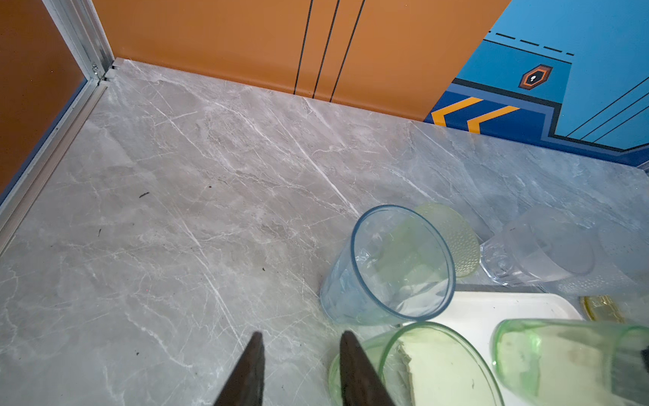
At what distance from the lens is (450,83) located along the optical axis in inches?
19.22

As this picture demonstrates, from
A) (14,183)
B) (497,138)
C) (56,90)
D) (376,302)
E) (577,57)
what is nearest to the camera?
(376,302)

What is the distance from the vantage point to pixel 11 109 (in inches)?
11.03

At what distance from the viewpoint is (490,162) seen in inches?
20.32

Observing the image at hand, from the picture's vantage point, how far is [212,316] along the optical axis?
0.263 m

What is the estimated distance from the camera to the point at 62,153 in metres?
0.297

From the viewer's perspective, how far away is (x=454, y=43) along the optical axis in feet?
1.406

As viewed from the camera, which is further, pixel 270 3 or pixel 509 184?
pixel 509 184

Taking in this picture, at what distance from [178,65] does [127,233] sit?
0.309 meters

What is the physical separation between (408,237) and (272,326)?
168mm

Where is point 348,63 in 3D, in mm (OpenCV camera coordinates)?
(39, -227, 447)

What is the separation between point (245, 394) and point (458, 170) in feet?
1.641

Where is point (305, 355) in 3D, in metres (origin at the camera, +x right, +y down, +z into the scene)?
(-0.021, 0.152, 0.272)

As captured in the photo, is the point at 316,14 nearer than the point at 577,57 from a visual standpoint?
Yes

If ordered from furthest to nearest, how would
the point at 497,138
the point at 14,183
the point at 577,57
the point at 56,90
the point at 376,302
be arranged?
the point at 497,138 > the point at 577,57 > the point at 56,90 > the point at 14,183 > the point at 376,302

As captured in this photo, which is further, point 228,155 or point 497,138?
point 497,138

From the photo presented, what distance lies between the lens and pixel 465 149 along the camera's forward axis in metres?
0.517

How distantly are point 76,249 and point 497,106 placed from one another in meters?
0.706

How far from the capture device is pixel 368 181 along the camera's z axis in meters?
0.412

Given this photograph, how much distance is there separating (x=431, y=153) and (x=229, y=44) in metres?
0.394

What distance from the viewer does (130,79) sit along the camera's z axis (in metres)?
0.378

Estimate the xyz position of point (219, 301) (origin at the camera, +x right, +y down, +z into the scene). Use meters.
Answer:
(-0.115, 0.101, 0.272)

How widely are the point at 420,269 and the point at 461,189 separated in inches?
11.32
